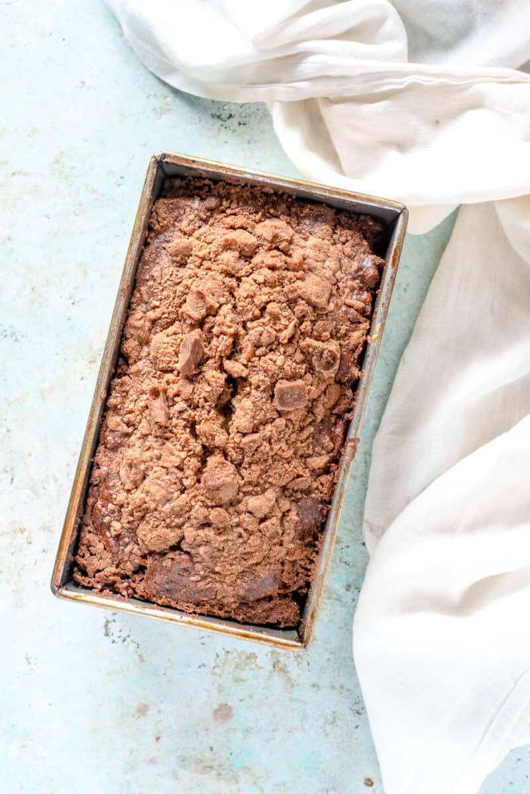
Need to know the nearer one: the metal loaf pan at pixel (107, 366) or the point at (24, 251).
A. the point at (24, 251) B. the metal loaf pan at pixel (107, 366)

B.

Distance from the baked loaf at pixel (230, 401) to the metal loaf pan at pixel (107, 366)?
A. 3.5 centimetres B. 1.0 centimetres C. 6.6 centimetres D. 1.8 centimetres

C.

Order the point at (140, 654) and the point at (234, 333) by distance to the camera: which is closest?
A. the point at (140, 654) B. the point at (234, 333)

B.

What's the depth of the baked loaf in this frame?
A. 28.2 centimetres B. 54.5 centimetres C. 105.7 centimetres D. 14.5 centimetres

B.

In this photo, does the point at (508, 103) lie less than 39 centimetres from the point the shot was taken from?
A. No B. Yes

A.

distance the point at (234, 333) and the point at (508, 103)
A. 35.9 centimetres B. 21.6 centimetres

B.

